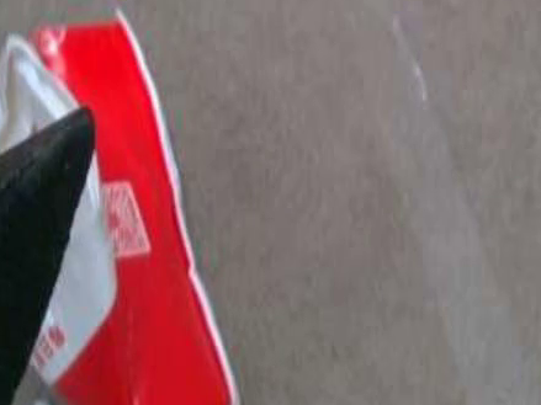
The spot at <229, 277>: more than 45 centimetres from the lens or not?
Nope

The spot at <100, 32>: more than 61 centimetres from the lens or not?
Nope

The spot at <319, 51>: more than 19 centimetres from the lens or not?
Yep

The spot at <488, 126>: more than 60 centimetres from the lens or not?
Nope

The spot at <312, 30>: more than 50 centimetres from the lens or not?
Nope

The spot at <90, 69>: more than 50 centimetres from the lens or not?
Nope

